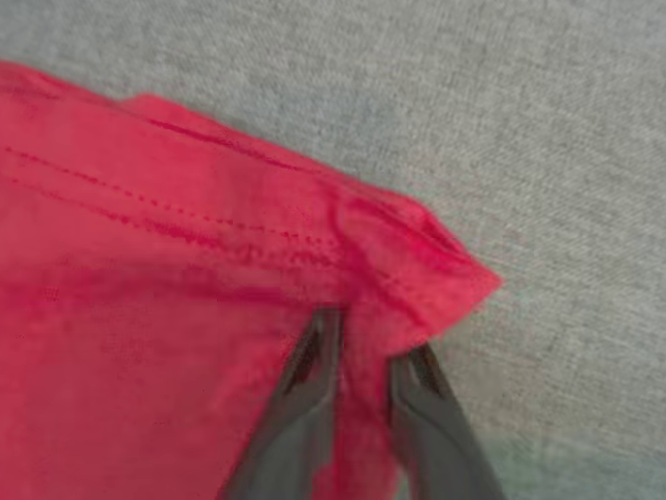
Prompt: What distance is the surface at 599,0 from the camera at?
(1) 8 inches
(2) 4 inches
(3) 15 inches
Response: (2)

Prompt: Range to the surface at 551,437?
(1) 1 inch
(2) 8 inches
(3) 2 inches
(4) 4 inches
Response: (4)

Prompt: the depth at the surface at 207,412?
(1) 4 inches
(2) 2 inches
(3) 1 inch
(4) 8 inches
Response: (1)

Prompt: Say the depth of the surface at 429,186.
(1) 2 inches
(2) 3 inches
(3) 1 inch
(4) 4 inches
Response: (4)

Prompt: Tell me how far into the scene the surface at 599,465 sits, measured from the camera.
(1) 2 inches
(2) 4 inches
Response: (2)

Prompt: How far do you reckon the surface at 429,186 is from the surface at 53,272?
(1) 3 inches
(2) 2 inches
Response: (1)

